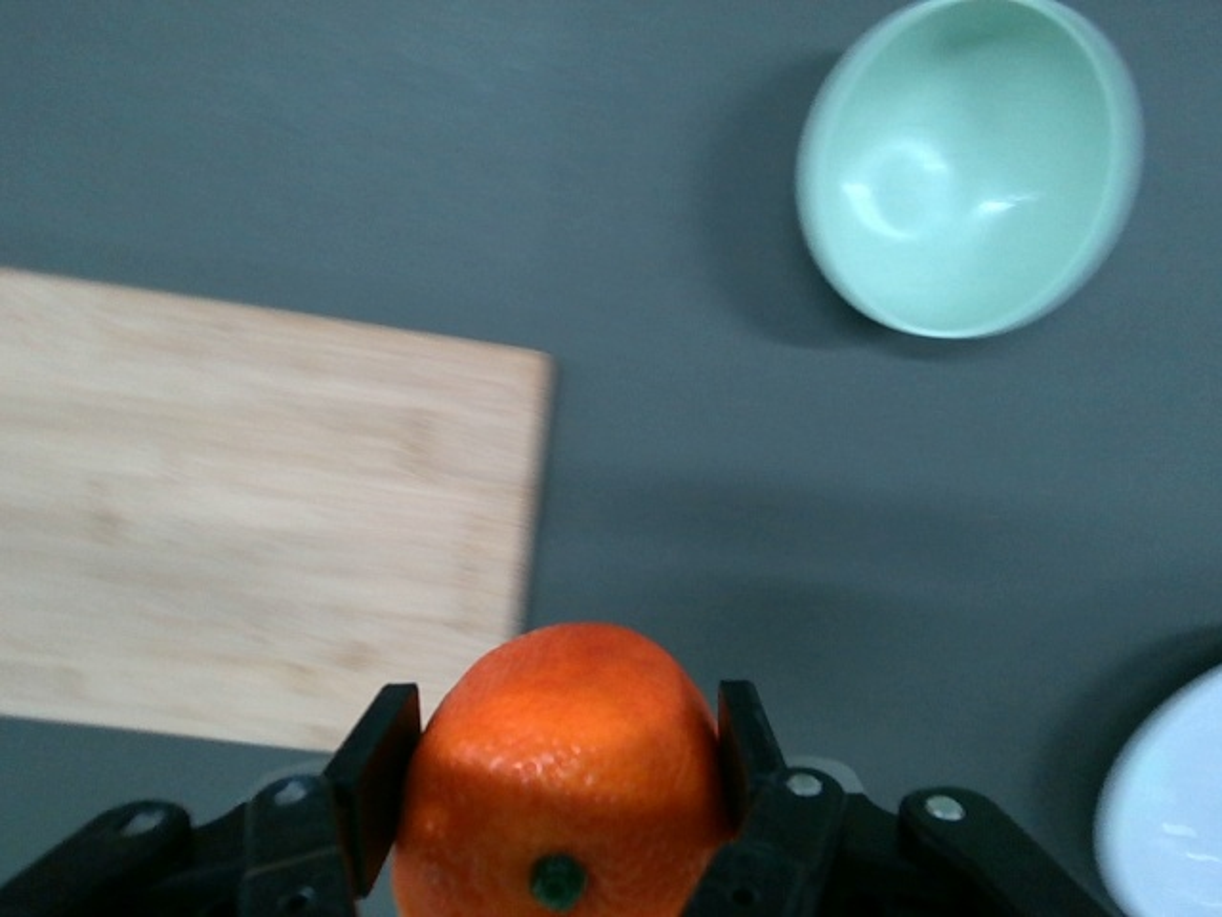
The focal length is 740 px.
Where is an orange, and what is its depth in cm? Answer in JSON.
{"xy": [562, 793], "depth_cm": 12.2}
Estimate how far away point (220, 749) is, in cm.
42.1
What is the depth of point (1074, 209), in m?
0.321
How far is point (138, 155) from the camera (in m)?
0.339
